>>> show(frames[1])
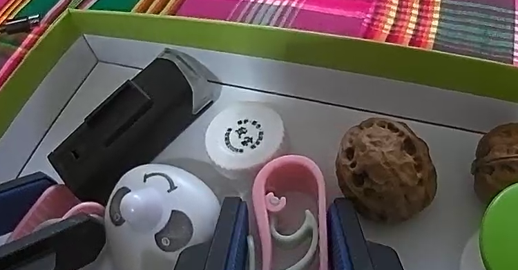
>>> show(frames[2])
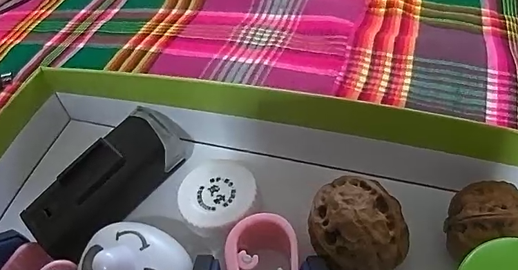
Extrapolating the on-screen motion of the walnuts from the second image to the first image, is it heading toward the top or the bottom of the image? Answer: the top
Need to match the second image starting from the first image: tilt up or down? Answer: up
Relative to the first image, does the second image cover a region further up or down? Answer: up
